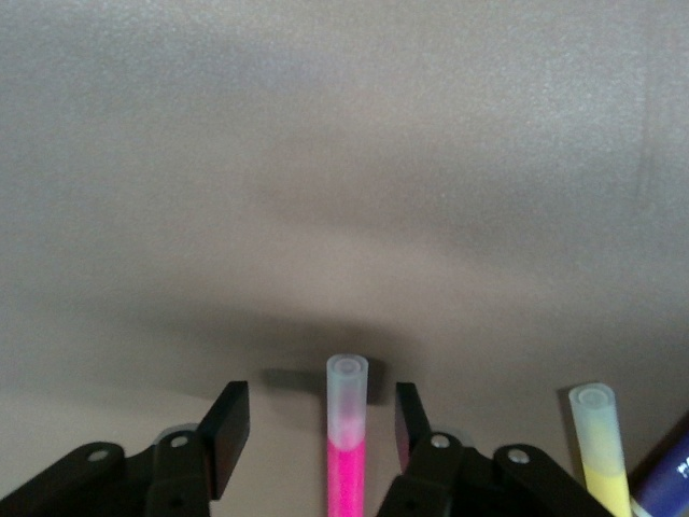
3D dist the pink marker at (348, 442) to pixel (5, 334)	0.14 m
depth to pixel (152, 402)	0.17 m
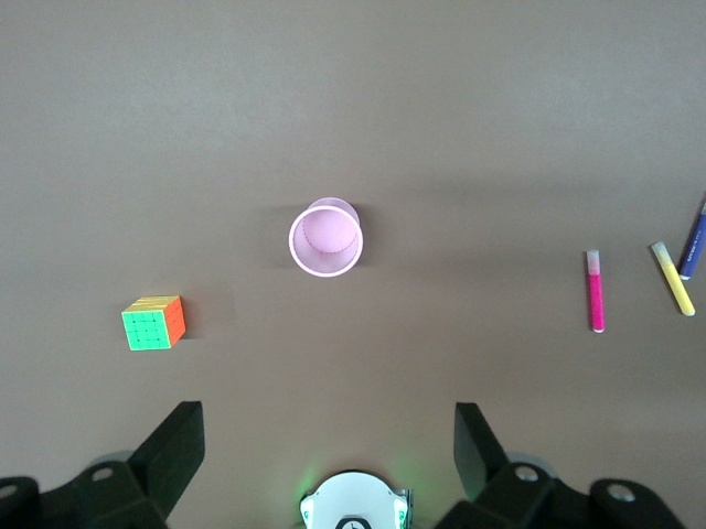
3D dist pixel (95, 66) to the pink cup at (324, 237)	0.37 m
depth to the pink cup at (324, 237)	0.61 m
